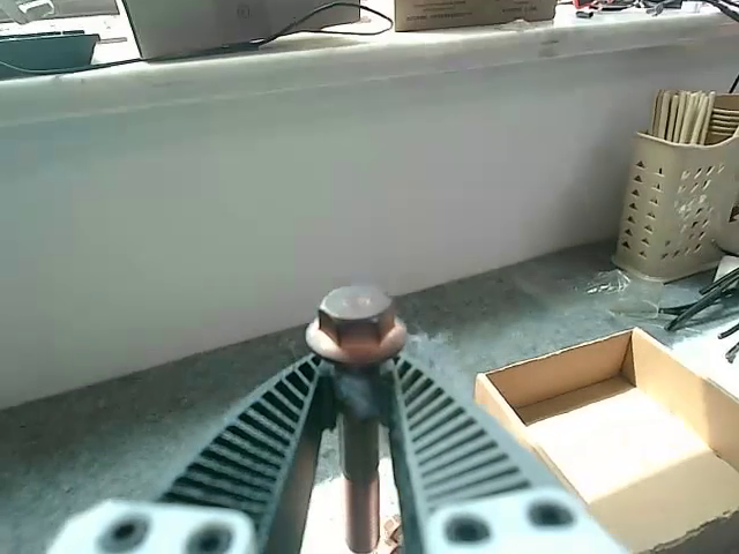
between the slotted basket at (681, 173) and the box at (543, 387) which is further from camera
The slotted basket
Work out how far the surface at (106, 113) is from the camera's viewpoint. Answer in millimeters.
392 millimeters
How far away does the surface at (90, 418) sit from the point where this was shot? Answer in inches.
17.7 inches
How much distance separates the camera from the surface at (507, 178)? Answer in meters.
0.570 meters
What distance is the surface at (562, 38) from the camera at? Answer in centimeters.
48.3 centimeters
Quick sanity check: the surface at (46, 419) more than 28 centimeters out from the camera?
Yes
